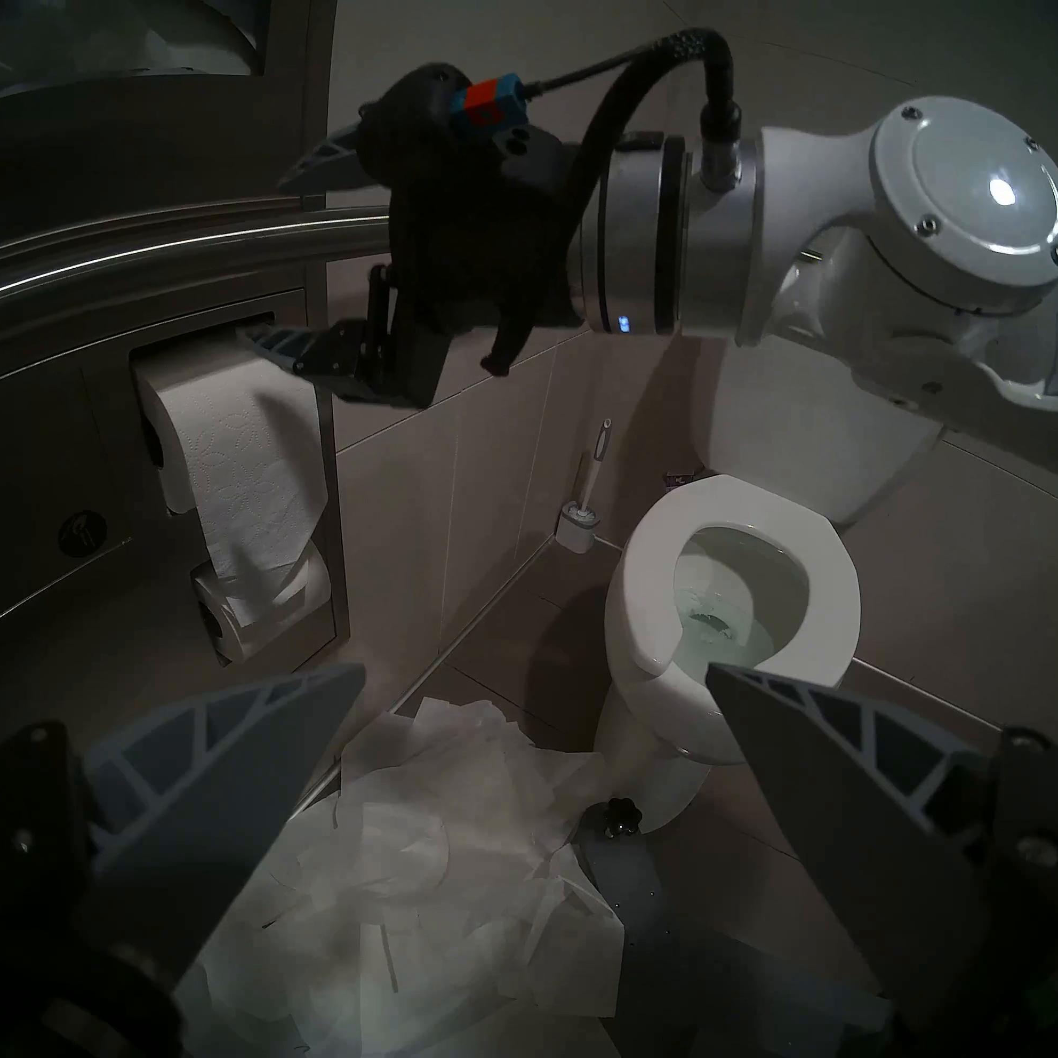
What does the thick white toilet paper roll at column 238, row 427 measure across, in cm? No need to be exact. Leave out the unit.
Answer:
13
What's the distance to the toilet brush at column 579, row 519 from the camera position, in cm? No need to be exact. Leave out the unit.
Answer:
140
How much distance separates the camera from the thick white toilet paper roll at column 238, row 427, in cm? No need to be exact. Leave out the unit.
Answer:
36
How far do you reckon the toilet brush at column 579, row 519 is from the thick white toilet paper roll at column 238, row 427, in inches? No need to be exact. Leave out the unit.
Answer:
43
